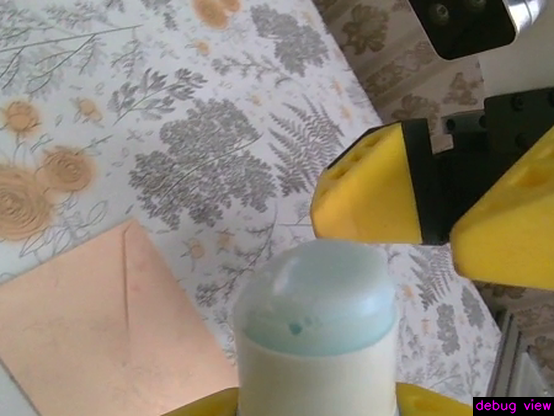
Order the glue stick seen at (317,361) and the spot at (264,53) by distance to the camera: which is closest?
glue stick seen at (317,361)
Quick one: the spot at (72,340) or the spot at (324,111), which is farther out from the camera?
spot at (324,111)
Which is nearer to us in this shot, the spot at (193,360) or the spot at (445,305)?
spot at (193,360)
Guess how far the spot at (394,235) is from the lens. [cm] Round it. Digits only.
22
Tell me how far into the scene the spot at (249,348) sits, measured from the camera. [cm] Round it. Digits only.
6
